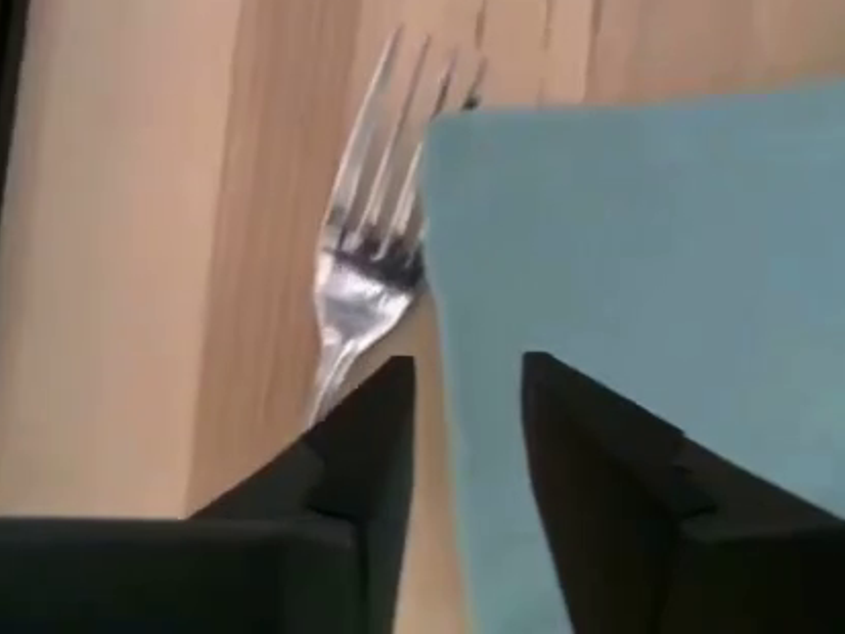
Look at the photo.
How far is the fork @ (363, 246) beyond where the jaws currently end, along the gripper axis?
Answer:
Around 0.056 m
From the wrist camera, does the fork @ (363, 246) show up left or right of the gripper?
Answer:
Left
